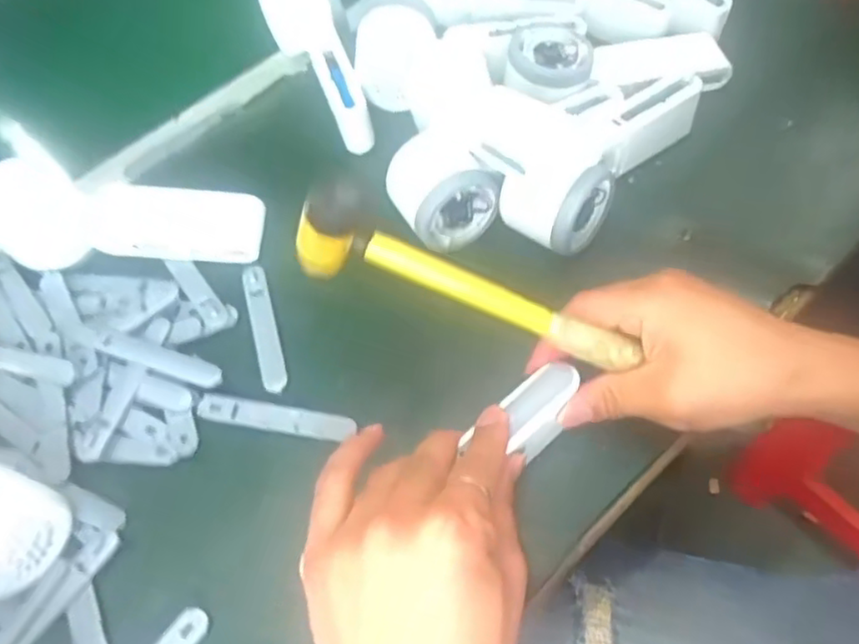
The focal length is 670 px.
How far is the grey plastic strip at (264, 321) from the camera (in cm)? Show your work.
Edge pixels: (251, 265), (278, 394)
Physical size ≈ 8.3 cm
Apparent size = √((278 - 251)² + (394 - 265)²) = 132 px
Depth = focal length · physical size / apparent size = 670 · 8.3 / 132 = 42.1 cm
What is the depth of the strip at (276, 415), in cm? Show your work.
Edge pixels: (196, 406), (354, 432)
Physical size ≈ 9.2 cm
Apparent size = √((354 - 196)² + (432 - 406)²) = 160 px
Depth = focal length · physical size / apparent size = 670 · 9.2 / 160 = 38.5 cm
